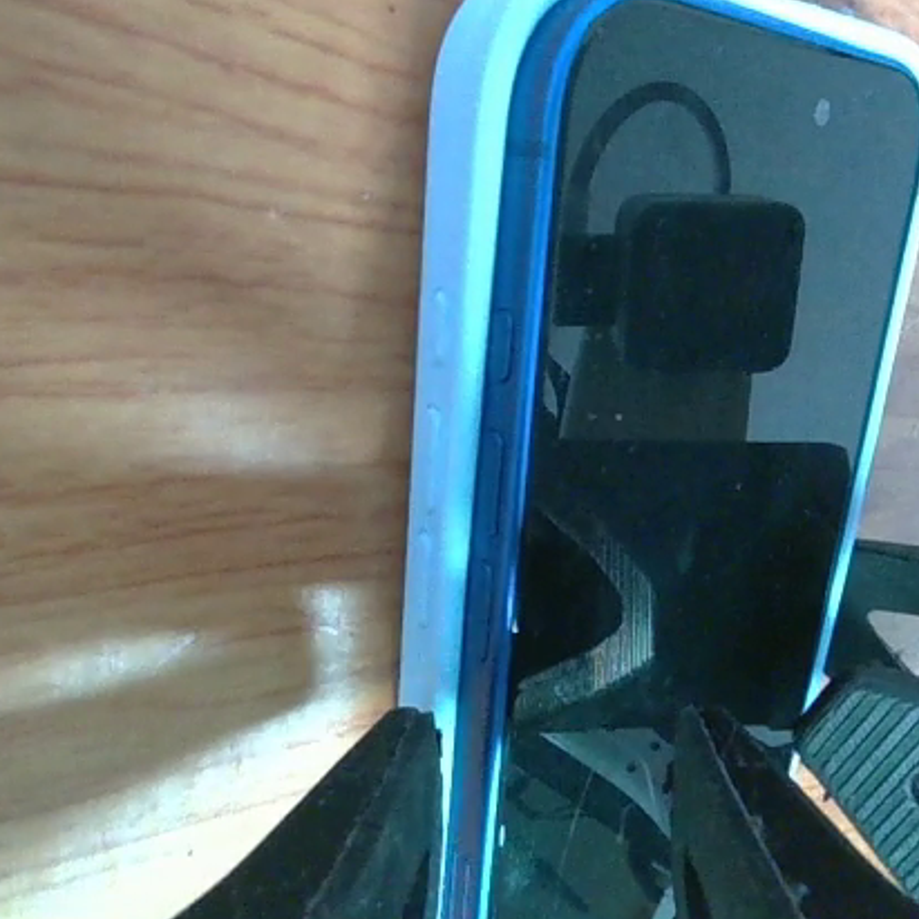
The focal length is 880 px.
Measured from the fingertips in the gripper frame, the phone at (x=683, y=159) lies 0.5in to the right, 2.3in up and 1.0in forward.
